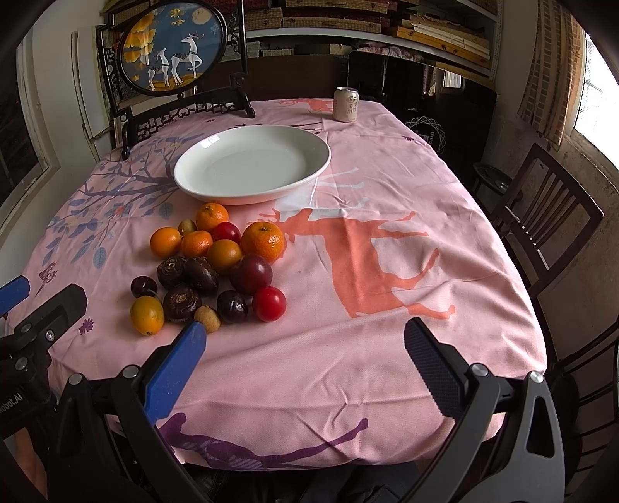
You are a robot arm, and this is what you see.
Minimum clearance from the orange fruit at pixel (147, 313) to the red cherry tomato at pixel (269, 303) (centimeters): 8.8
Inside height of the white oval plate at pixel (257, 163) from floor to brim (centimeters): 2.9
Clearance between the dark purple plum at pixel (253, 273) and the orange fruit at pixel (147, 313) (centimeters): 7.3
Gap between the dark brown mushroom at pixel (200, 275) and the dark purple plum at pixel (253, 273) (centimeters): 1.4
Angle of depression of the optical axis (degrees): 49
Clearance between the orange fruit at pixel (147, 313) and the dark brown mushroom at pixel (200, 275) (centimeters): 3.5
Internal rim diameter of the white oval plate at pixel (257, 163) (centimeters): 24.6
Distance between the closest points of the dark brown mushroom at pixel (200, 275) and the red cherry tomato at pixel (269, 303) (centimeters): 4.0
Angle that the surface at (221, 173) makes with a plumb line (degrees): 88
